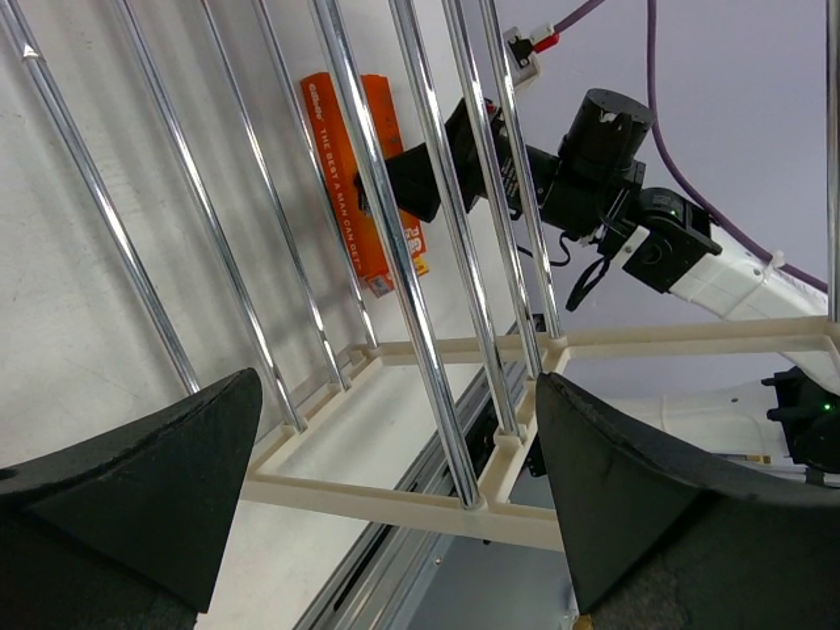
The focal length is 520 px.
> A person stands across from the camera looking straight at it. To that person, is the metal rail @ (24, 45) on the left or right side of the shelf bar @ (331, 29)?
right
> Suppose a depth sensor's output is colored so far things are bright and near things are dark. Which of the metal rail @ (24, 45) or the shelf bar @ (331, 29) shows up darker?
the shelf bar
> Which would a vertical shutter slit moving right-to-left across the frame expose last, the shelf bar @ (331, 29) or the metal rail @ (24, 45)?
the metal rail
